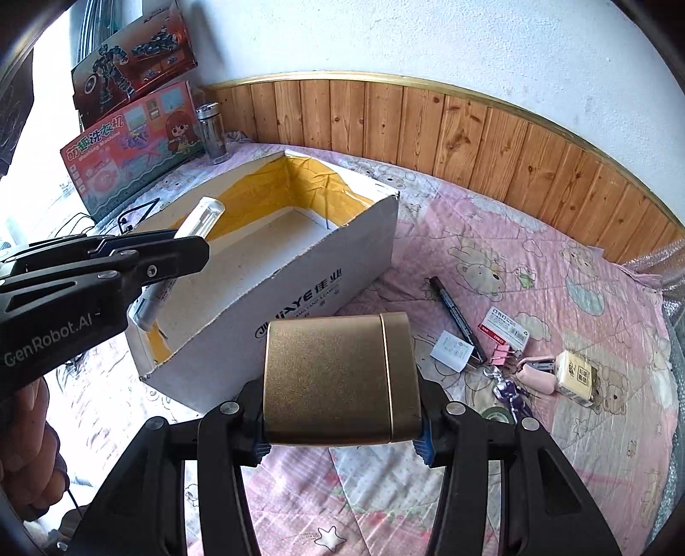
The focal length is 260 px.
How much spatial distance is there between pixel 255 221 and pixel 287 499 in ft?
1.312

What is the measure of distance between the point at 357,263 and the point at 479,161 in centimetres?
42.6

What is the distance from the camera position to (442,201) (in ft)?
1.592

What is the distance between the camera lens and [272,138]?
686 mm

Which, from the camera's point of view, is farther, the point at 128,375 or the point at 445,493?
the point at 128,375

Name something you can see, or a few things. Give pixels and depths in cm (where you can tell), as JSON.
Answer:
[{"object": "red-and-white packet", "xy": [505, 327], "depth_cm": 28.4}, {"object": "pink stapler", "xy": [537, 372], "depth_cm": 23.6}, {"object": "pink bedspread", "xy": [557, 278], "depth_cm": 35.8}, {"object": "cream box", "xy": [578, 377]}, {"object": "black marker", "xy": [456, 317], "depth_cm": 30.4}, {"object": "white charger", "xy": [452, 349], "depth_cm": 26.7}]

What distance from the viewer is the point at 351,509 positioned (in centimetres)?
17.9

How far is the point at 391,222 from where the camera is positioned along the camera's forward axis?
0.292 m

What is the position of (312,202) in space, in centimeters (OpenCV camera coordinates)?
(-4.8, -14.2, 40.6)

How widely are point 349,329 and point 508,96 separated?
571mm

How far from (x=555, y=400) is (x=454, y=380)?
153 millimetres

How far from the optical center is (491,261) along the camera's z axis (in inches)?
15.04

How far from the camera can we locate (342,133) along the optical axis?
1.920 ft

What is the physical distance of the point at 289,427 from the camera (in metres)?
0.075

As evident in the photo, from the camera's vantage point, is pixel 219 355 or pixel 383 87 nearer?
pixel 219 355

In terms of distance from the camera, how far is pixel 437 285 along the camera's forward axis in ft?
1.102

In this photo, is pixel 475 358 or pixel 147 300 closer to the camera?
pixel 147 300

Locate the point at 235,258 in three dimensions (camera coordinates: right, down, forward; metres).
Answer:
(-0.167, -0.050, 0.385)
